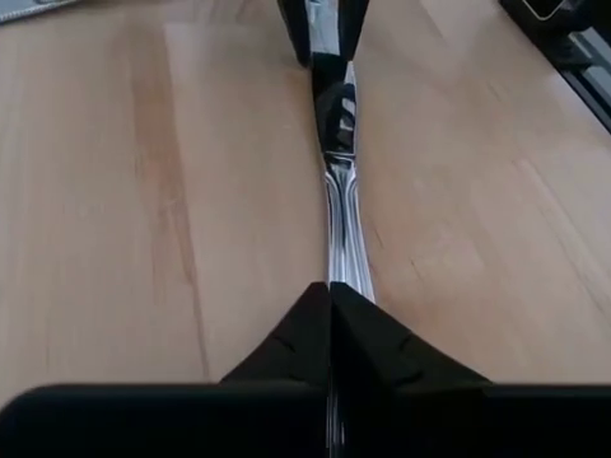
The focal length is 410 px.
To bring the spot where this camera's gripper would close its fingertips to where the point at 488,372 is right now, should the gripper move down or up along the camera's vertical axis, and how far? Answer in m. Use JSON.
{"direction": "down", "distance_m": 0.018}

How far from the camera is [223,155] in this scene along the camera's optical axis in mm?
128

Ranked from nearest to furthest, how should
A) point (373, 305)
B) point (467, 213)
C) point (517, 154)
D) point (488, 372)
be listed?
point (373, 305)
point (488, 372)
point (467, 213)
point (517, 154)

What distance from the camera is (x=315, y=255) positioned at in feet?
0.39

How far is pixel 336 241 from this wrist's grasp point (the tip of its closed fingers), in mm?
20

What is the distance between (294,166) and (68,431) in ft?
0.35

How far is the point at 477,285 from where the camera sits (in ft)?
0.40

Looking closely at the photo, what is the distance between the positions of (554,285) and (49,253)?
0.15 metres

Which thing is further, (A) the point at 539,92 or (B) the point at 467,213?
(A) the point at 539,92

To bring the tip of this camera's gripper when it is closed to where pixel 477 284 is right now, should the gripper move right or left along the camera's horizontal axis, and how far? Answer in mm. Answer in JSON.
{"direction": "right", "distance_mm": 44}

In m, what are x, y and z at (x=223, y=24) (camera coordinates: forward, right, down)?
(0.160, -0.032, -0.080)

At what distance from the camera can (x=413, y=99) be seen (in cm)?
16.2

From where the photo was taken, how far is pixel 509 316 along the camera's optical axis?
120mm

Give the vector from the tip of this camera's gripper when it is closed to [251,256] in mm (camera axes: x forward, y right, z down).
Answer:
(3, -21, -13)

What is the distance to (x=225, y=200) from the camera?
12.0 cm

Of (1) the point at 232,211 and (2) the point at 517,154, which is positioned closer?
(1) the point at 232,211

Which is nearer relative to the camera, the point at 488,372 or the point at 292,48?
the point at 488,372

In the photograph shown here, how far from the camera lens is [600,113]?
18.7cm

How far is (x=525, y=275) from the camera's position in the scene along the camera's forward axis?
5.07 inches

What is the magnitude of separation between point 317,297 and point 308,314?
0.01 m

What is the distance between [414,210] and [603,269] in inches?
2.65

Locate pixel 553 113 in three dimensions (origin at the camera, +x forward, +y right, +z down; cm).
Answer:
(17.7, 10.4, -4.9)

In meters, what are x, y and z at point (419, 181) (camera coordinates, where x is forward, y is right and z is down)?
(0.139, 0.038, -0.016)

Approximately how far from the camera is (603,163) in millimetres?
167

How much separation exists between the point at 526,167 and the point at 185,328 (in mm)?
133

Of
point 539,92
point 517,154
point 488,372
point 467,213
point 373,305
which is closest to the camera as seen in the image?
point 373,305
